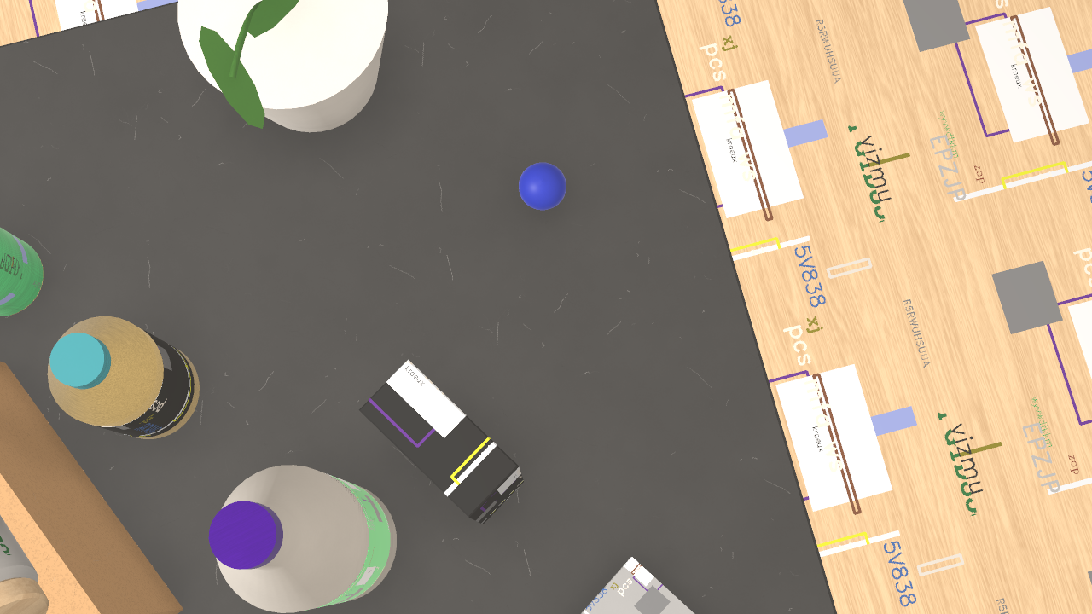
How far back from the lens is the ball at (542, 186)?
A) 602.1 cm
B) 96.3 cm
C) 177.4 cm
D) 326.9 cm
B

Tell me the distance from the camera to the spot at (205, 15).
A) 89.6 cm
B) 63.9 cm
A

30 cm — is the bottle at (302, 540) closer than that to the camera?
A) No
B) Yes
A

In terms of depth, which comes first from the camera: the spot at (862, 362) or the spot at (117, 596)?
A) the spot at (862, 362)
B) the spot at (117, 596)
B

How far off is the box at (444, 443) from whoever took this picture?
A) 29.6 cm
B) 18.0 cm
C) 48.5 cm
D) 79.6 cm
D

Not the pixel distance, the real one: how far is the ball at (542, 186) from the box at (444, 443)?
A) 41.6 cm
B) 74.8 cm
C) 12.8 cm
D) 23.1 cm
D

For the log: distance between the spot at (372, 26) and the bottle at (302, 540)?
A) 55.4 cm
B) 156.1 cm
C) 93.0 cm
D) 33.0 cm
D

